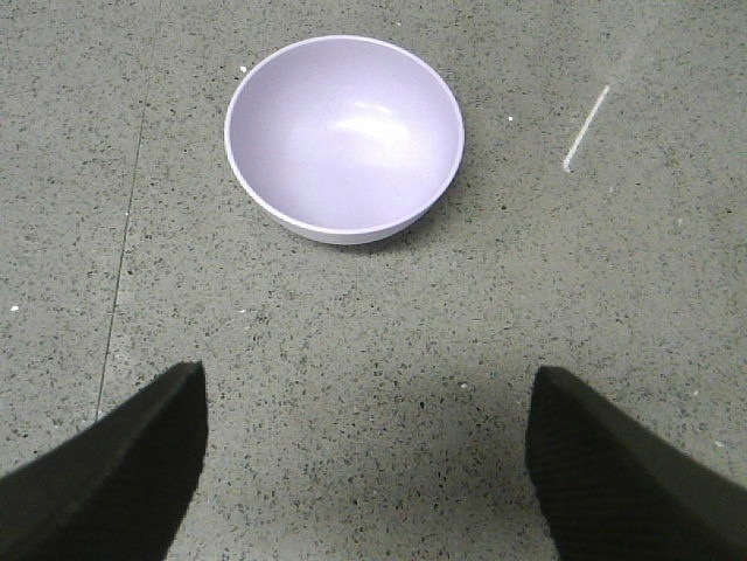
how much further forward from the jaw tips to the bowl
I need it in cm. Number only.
28.1
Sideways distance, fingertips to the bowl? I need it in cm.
1.5 left
